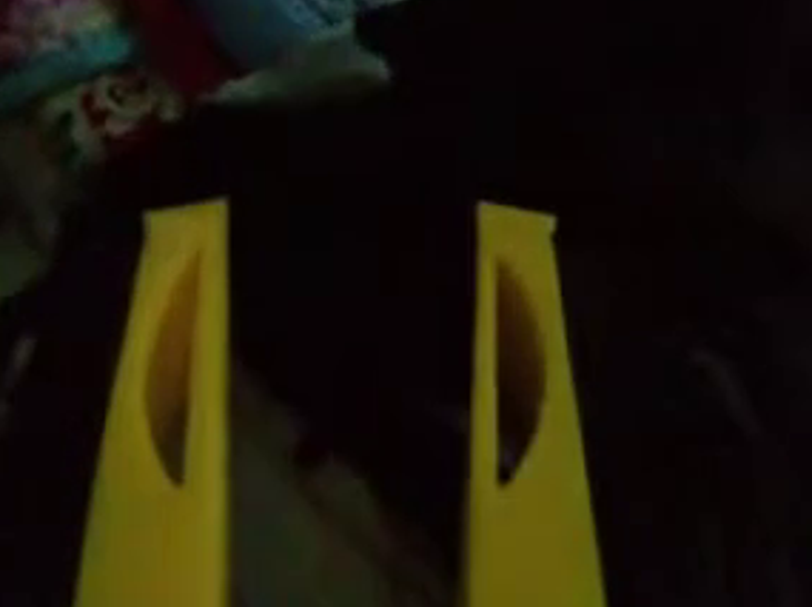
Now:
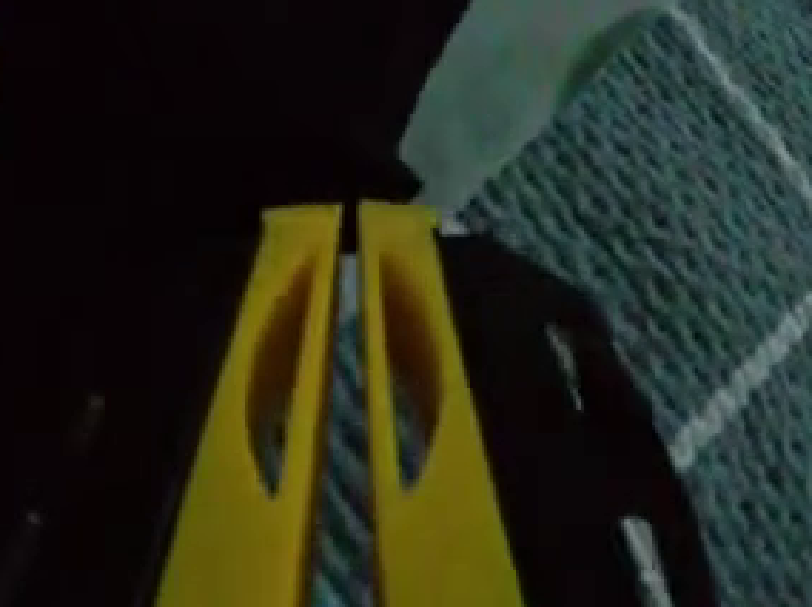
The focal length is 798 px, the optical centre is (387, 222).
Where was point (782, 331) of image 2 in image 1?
out of view
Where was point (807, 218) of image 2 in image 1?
out of view
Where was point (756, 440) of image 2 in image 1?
out of view
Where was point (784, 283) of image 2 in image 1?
out of view
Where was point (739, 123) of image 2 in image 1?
out of view
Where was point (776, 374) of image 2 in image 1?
out of view
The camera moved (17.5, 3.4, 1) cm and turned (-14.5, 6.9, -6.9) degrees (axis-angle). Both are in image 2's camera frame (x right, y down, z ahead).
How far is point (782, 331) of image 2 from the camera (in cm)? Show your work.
In image 1: out of view, so can't triangulate
Depth by eye: about 34.0 cm
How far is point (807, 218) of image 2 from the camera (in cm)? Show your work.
In image 1: out of view, so can't triangulate
Depth by eye: about 37.8 cm
